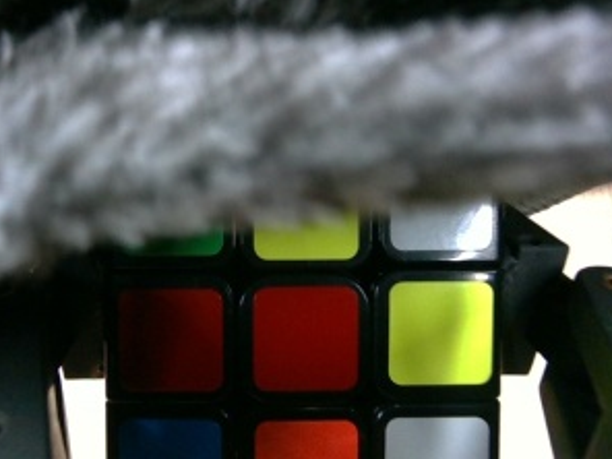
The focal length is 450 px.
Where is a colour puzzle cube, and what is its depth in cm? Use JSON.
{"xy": [302, 338], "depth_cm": 6.9}
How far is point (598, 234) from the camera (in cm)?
16.7
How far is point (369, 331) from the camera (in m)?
0.069
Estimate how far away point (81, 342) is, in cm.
7.5
